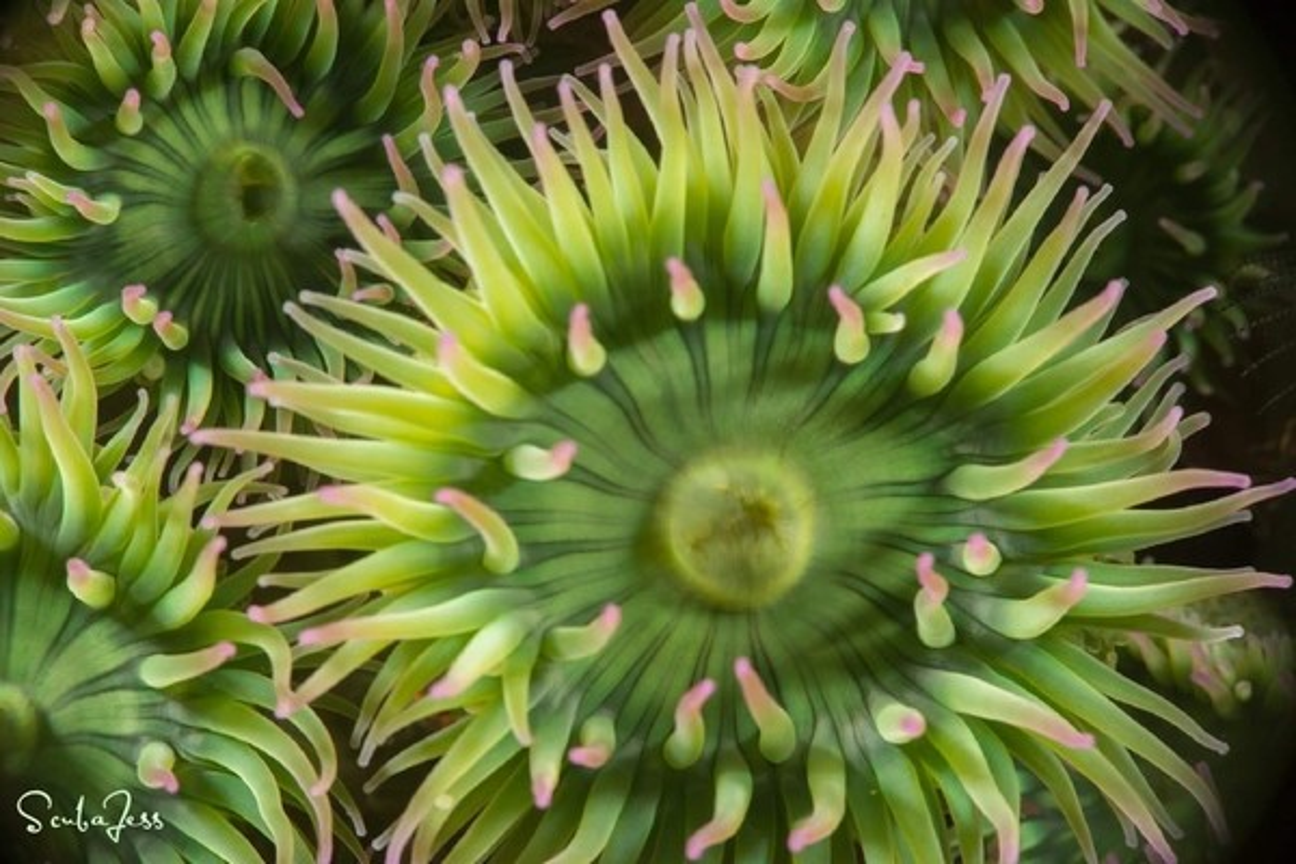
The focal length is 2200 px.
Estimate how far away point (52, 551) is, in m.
0.325
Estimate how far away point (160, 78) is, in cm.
34.6
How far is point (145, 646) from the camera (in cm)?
32.0
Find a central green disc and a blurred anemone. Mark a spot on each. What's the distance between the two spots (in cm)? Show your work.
Central green disc: pixel (737, 528), depth ~ 31.6 cm
Blurred anemone: pixel (1189, 212), depth ~ 36.2 cm
Difference in the image plane ~ 9.1 cm
Depth difference = 36.2 - 31.6 = 4.6 cm
Distance = sqrt(difference in the image plane**2 + depth difference**2) = sqrt(9.1**2 + 4.6**2) = 10.2 cm
